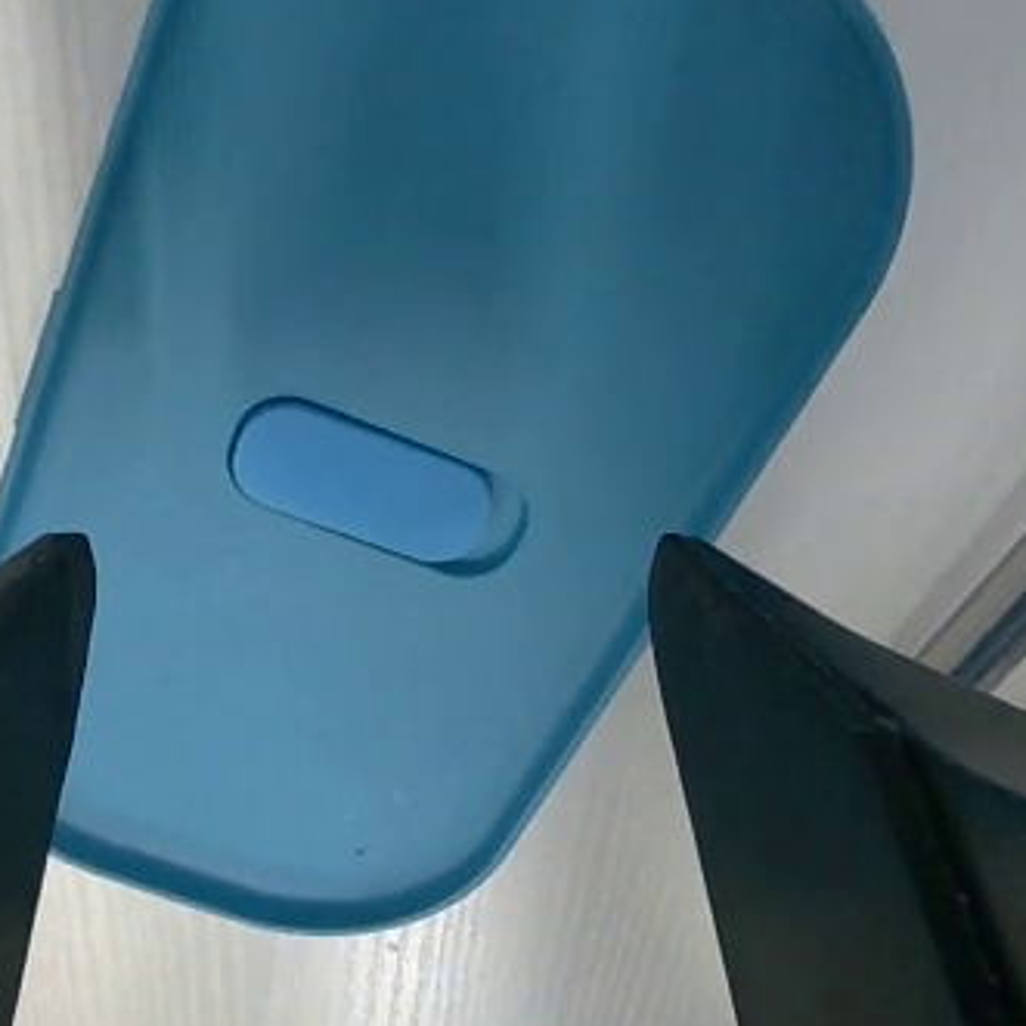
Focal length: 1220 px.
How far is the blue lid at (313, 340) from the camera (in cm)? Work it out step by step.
Real size: about 10.2 cm
Edge pixels: (71, 260), (747, 485)
Size in pixels = sqrt((747 - 71)^2 + (485 - 260)^2) = 712 px
Distance = focal length * real size / size in pixels = 1220 * 10.2 / 712 = 17.5 cm
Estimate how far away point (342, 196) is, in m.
0.163
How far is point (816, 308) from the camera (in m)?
0.164
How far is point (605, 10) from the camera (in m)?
0.149
